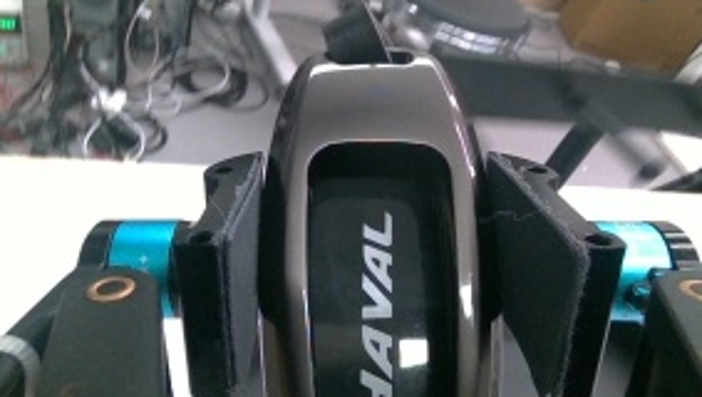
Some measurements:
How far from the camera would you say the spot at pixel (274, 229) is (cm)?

9.6 cm.

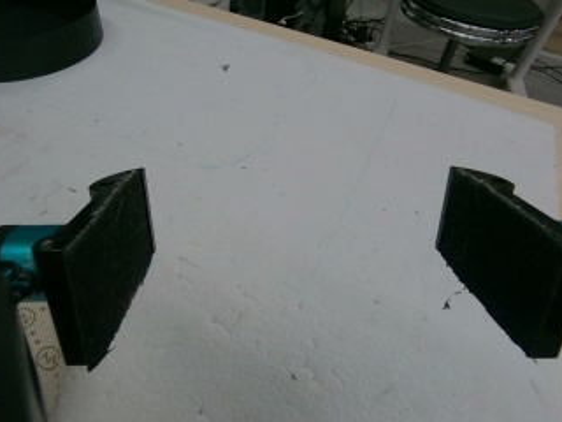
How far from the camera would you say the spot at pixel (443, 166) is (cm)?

26.7 cm.

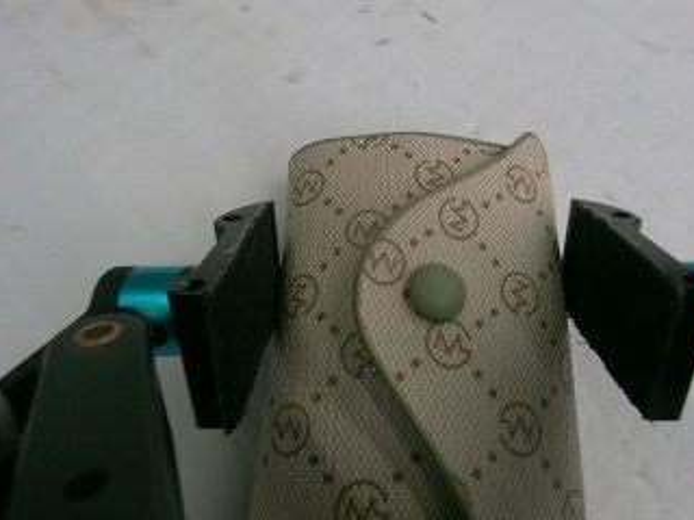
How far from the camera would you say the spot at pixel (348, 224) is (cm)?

9.1 cm.

